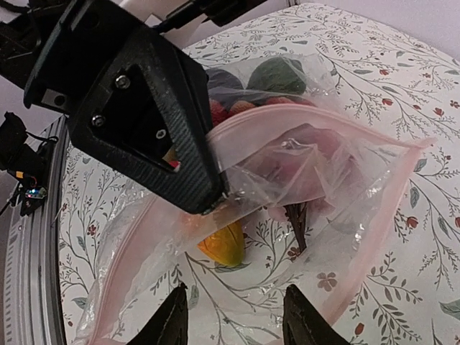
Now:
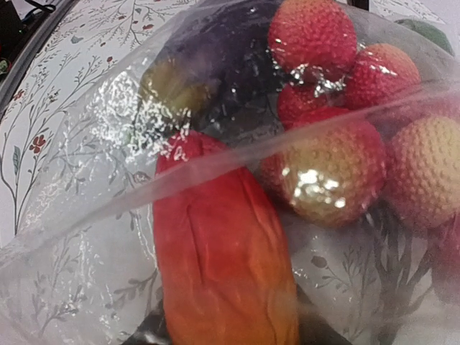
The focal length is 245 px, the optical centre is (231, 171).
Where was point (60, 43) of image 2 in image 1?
[76, 165]
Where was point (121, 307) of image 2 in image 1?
[158, 288]
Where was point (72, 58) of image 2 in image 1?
[90, 174]
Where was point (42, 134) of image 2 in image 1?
[92, 224]
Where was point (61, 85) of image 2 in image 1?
[91, 194]
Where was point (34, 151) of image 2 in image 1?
[91, 234]
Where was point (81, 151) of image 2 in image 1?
[118, 225]
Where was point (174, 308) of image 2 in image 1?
on the gripper
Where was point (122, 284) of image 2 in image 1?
[156, 277]
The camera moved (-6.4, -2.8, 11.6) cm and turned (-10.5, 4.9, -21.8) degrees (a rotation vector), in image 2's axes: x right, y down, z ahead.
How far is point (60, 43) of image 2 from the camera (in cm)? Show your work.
Match in image 1: (76, 165)
Lens distortion: too large to triangulate
Depth by eye ≈ 21.1 cm
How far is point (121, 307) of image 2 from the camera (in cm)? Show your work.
Match in image 1: (158, 288)
Lens distortion: too large to triangulate
Depth by eye ≈ 9.4 cm
